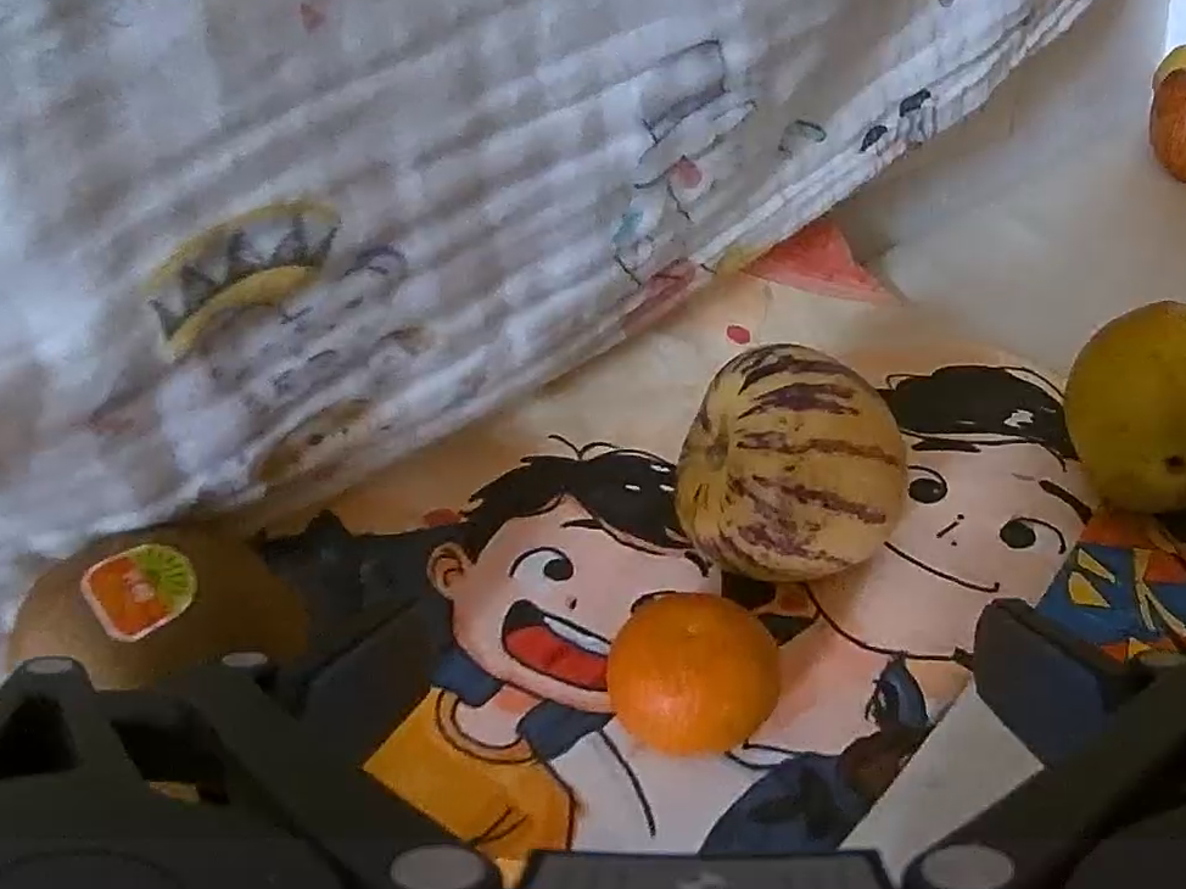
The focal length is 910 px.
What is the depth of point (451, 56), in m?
0.150
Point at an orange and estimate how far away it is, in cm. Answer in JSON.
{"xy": [692, 667], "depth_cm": 16.4}
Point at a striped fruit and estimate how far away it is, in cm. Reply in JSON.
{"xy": [793, 453], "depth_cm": 18.2}
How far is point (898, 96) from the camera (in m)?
0.269
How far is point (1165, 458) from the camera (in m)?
0.201
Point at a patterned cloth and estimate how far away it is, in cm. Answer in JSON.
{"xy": [266, 7], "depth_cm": 12.1}
